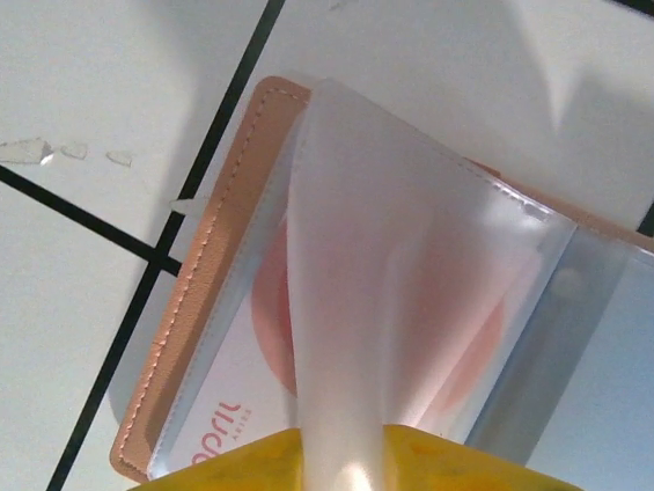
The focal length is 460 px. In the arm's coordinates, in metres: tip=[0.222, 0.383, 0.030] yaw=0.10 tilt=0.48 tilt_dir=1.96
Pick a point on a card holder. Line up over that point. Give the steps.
Card holder: pixel (203, 279)
Going straight down, the gripper lands at: (349, 440)
Gap right in the image: about -0.038 m
Gap up in the image: about 0.036 m
Image right, in the arm's axes = (cos(yaw), sin(yaw)) = (cos(0.10), sin(0.10)) = (0.995, 0.100)
Image up, in the arm's axes = (-sin(yaw), cos(yaw)) = (-0.100, 0.995)
Move = gap right * image right + gap up * image up = -0.038 * (0.995, 0.100) + 0.036 * (-0.100, 0.995) = (-0.041, 0.032) m
Goal = tip + move = (0.222, 0.383) + (-0.041, 0.032) = (0.181, 0.415) m
Distance to move = sqrt((-0.041)^2 + 0.032^2) = 0.052 m
Lined up to begin with (within 0.02 m)? 0.052 >= 0.02, so no
